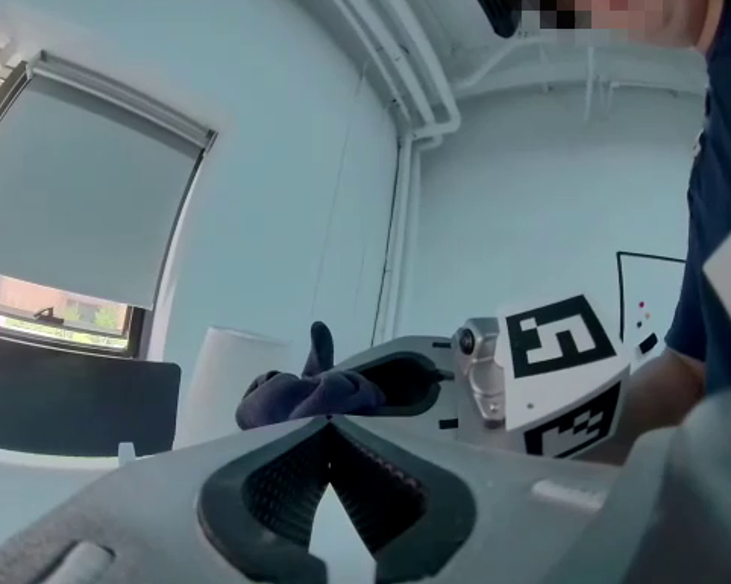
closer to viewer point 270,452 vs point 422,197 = point 270,452
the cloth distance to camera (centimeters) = 13.2
